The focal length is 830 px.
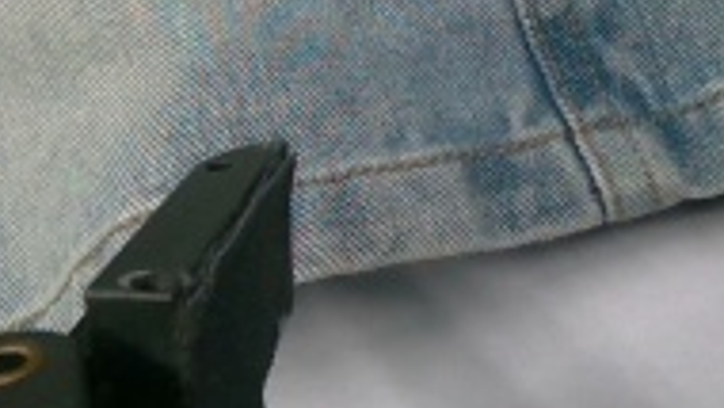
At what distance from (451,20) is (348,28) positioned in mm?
18

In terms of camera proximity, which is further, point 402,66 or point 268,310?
point 402,66

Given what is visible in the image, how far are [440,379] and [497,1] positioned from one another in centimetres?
6.4

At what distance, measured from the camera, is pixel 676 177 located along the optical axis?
0.439ft

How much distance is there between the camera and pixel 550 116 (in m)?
0.136

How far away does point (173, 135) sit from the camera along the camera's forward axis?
0.471 ft

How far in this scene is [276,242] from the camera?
0.093 m

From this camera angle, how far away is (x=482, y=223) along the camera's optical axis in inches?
5.35

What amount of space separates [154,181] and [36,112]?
47mm

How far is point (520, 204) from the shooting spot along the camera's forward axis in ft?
0.444

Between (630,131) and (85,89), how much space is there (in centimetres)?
10.0

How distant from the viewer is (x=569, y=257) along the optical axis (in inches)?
5.58

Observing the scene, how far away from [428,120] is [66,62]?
74 mm

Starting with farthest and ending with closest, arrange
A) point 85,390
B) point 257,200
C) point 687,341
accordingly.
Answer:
point 687,341 → point 257,200 → point 85,390

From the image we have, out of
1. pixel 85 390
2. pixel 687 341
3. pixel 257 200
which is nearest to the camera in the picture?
pixel 85 390

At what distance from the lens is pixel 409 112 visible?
139 millimetres

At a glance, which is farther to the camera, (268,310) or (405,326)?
(405,326)

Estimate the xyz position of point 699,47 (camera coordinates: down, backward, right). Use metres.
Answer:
(-0.027, -0.136, 0.058)

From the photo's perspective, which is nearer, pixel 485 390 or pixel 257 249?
pixel 257 249

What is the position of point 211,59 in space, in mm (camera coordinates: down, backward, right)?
(-26, -148, -26)

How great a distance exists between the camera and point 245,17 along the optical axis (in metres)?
0.150

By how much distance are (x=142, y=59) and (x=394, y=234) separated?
0.191 ft

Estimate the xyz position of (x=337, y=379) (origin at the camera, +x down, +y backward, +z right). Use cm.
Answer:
(2.9, -14.1, -0.4)
